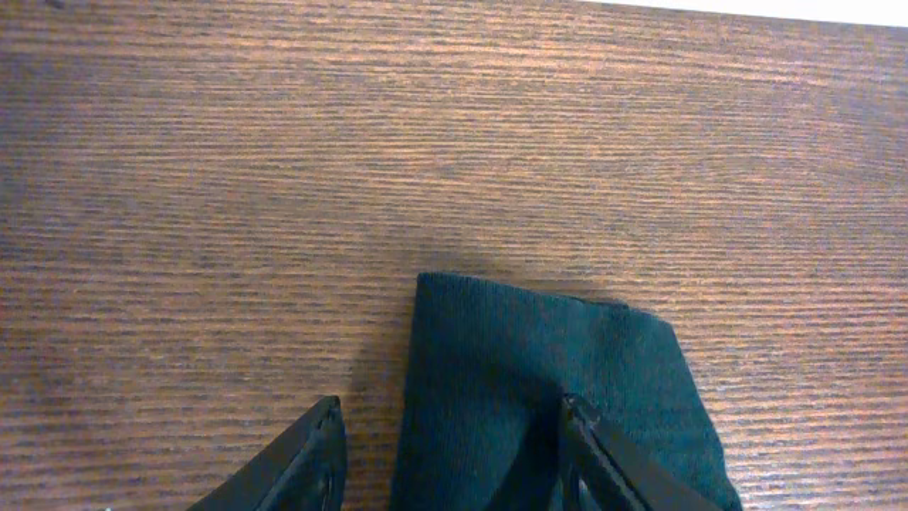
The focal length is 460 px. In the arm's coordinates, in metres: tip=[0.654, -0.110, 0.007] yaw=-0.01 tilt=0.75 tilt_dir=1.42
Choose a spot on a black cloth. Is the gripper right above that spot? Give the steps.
Black cloth: pixel (539, 398)
Going straight down, the gripper lands at: (448, 418)
Error right in the image: about 0.020 m
Error up in the image: about 0.005 m
Image right, in the arm's axes = (cos(yaw), sin(yaw)) = (cos(-0.01), sin(-0.01)) = (1.000, -0.010)
Image up, in the arm's axes = (-sin(yaw), cos(yaw)) = (0.010, 1.000)
Move = error right * image right + error up * image up = 0.020 * (1.000, -0.010) + 0.005 * (0.010, 1.000) = (0.020, 0.005) m
Goal = tip + move = (0.654, -0.110) + (0.020, 0.005) = (0.674, -0.105) m
Distance to move = sqrt(0.020^2 + 0.005^2) = 0.021 m
Lined up (within 0.02 m)? 0.021 >= 0.02, so no
